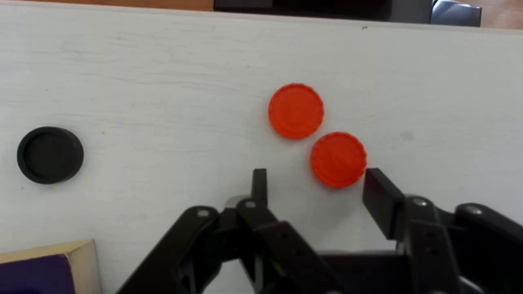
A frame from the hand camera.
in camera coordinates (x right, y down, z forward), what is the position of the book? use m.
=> (-0.096, 0.055, 0.138)
